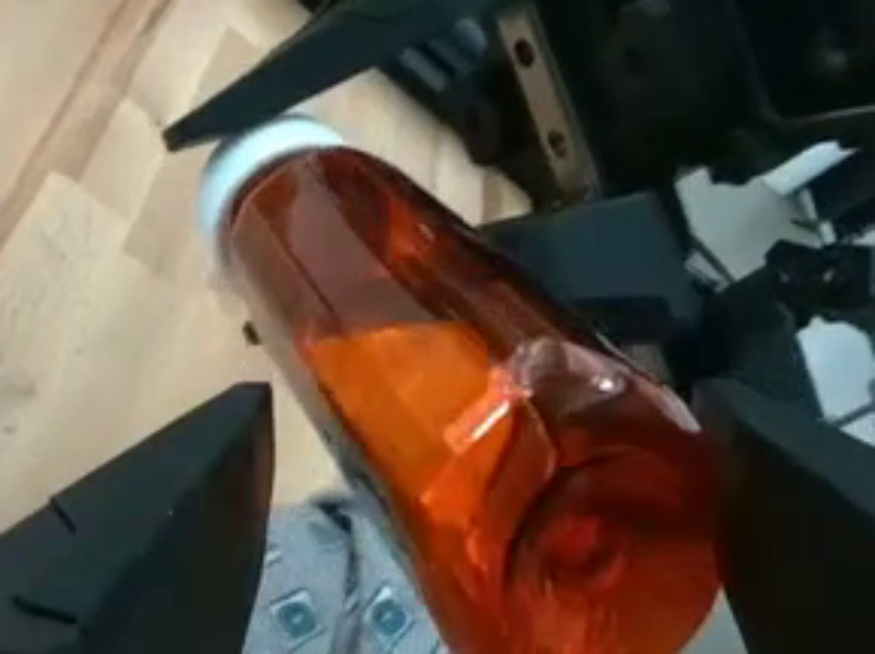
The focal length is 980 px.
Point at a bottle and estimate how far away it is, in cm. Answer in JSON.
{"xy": [522, 452], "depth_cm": 9.0}
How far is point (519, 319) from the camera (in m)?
0.105
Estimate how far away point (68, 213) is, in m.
0.427
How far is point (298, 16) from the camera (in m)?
0.666
